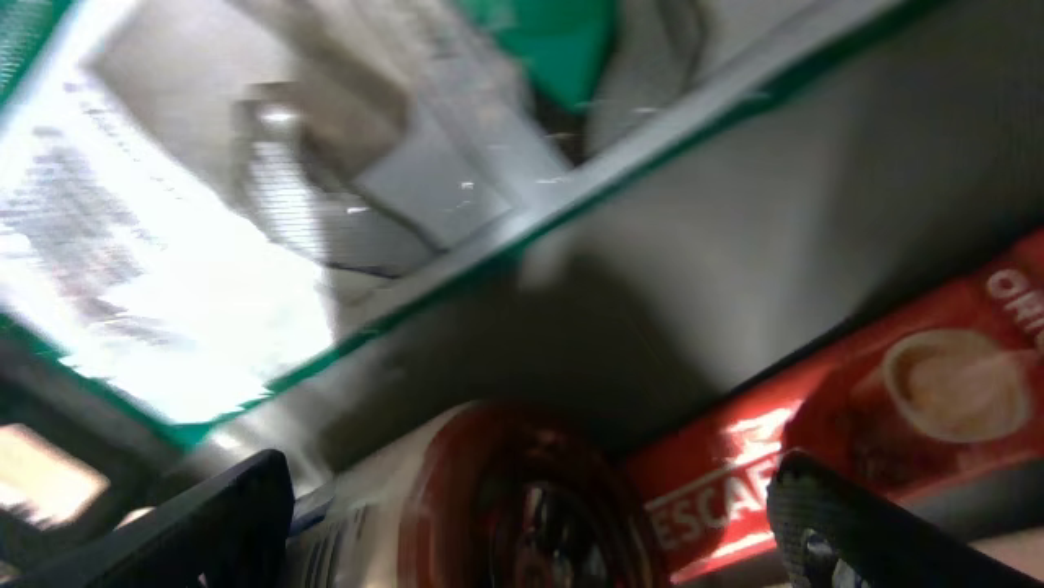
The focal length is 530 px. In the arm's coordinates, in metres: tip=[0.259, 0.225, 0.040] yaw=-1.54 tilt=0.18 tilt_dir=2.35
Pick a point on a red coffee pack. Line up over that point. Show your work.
Red coffee pack: pixel (914, 407)
Where the gripper would land: (520, 482)
Error right in the picture ≈ 0.064 m
Error up in the picture ≈ 0.018 m
Picture right, in the arm's axes = (cos(yaw), sin(yaw)) = (cos(-1.54), sin(-1.54)) = (0.031, -1.000)
Picture up, in the arm's axes = (-sin(yaw), cos(yaw)) = (1.000, 0.031)
Move = error right * picture right + error up * picture up = 0.064 * (0.031, -1.000) + 0.018 * (1.000, 0.031) = (0.020, -0.063) m
Target = tip + move = (0.259, 0.225) + (0.020, -0.063) = (0.279, 0.162) m
Length of the move = sqrt(0.020^2 + (-0.063)^2) = 0.066 m
Lined up before moving (within 0.02 m)? 0.066 >= 0.02, so no
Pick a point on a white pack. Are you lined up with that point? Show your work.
White pack: pixel (194, 245)
Where the gripper would land: (520, 482)
Error right in the picture ≈ -0.057 m
Error up in the picture ≈ 0.038 m
Picture right, in the arm's axes = (cos(yaw), sin(yaw)) = (cos(-1.54), sin(-1.54)) = (0.031, -1.000)
Picture up, in the arm's axes = (-sin(yaw), cos(yaw)) = (1.000, 0.031)
Move = error right * picture right + error up * picture up = -0.057 * (0.031, -1.000) + 0.038 * (1.000, 0.031) = (0.036, 0.058) m
Target = tip + move = (0.259, 0.225) + (0.036, 0.058) = (0.295, 0.283) m
Length of the move = sqrt(0.036^2 + 0.058^2) = 0.068 m
Lined up (within 0.02 m)? 0.068 >= 0.02, so no
